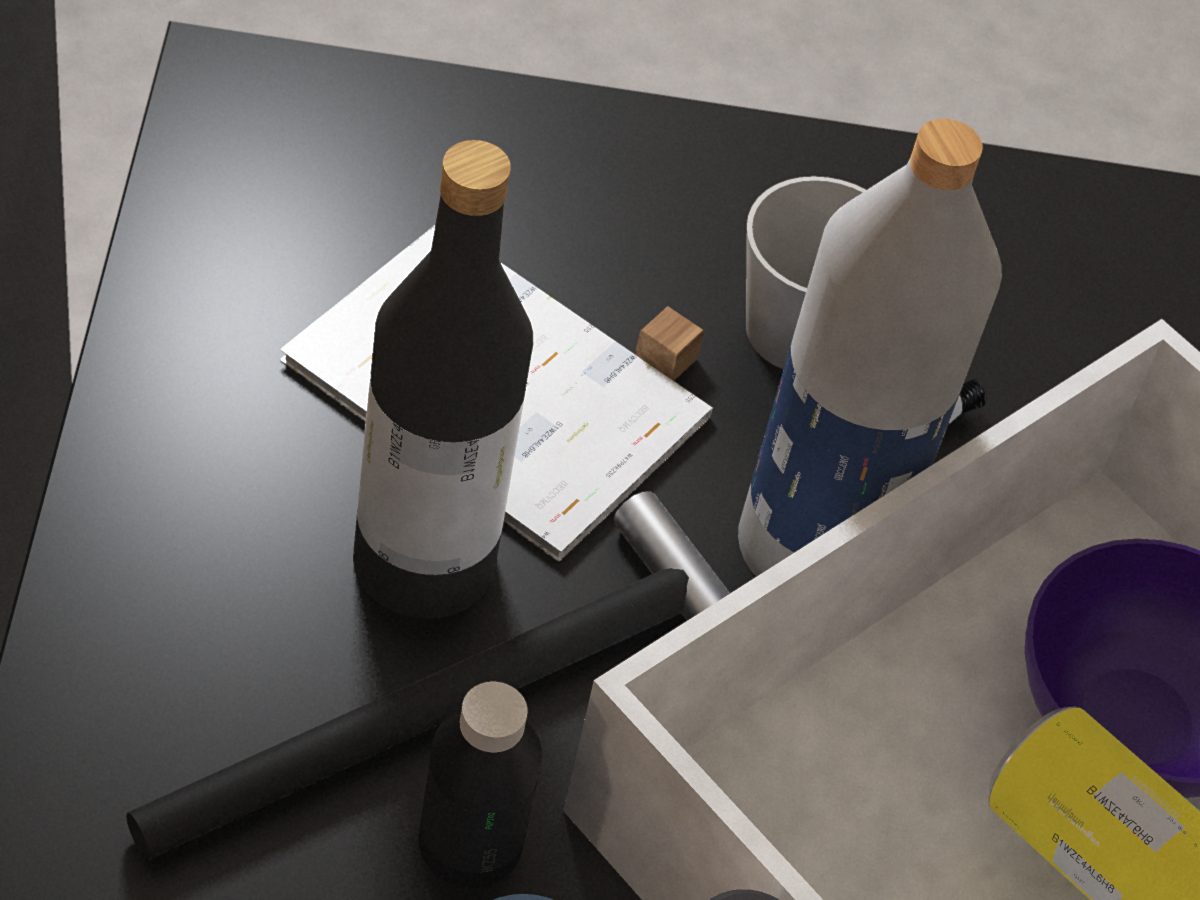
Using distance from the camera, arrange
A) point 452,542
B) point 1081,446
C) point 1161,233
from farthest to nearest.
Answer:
point 1161,233
point 1081,446
point 452,542

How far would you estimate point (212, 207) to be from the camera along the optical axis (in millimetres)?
1522

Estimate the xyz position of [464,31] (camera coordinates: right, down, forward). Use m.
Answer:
(-0.155, -0.479, 2.988)

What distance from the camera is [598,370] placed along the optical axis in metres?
1.47

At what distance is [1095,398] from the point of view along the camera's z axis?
1.38 metres

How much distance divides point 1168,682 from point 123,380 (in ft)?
1.94

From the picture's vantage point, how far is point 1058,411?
1358 mm

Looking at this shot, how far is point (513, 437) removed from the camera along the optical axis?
4.196 ft

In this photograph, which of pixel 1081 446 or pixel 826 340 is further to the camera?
pixel 1081 446

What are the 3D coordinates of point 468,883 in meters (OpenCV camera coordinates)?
(-0.064, 0.211, 1.267)

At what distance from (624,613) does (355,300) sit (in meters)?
0.26

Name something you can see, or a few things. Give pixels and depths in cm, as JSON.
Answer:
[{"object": "hammer", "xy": [445, 688], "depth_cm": 130.9}]

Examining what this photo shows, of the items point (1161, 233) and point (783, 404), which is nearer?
point (783, 404)

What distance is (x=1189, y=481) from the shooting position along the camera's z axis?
1427mm

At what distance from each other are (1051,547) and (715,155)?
1.100 feet

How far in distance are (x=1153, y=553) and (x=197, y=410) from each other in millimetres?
521

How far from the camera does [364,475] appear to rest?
4.300ft

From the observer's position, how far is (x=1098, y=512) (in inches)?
57.61
